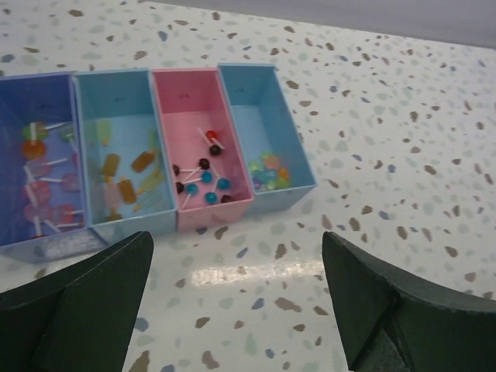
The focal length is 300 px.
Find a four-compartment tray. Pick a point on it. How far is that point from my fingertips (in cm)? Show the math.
Where the fingertips would meet: at (236, 238), depth ≈ 14.8 cm
Four-compartment tray: at (104, 178), depth ≈ 33.7 cm
Forward = object depth - fingertip depth = 33.7 - 14.8 = 18.9 cm
Right of the fingertips ≈ -15.9 cm
Down from the fingertips ≈ -3.5 cm
Total distance = √(forward² + right² + down²) = √(18.9² + (-15.9)² + (-3.5)²) = 24.9 cm
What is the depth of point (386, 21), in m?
0.59
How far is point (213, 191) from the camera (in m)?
0.36
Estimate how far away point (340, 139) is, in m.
0.45
